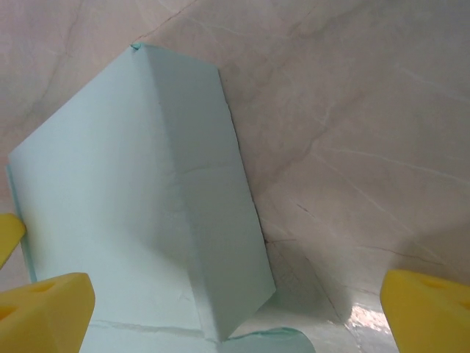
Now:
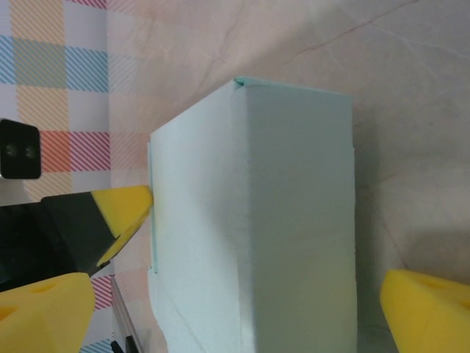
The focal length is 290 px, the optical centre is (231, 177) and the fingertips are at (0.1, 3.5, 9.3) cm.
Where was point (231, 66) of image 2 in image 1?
[78, 60]
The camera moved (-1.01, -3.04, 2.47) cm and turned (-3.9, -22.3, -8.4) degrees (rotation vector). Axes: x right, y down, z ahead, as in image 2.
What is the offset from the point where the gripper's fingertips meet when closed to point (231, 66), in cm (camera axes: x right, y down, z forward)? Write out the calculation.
In image 1: (78, 60)
Lens distortion: small
Corrected for the turn = (78, 60) rotated by (3.9, 22.3, 8.4) degrees = (218, 38)
Disparity in y = 38 − 66 = -28 px
Pixels from centre = 38 − 177 = -139 px
Depth = (focal length × move down − pixels from centre × move ahead) / disparity = (290 × (-3.04) − (-139) × 2.47) / (-28) = (-881.6 − (-343.33)) / (-28) = -538.27 / (-28) = 19.2 cm
Right of the camera = (x − centre x) × depth / focal length = (231 − 231) × 19.2 / 290 = 0.0 cm
Down from the camera = (y − centre y) × depth / focal length = (66 − 177) × 19.2 / 290 = -7.3 cm
Offset = (right, down, depth) − fingertips = (0.0, -7.3, 19.2) − (0.1, 3.5, 9.3) = (-0.1, -10.8, 9.9) cm
Would the fingertips close on that exact spot? no
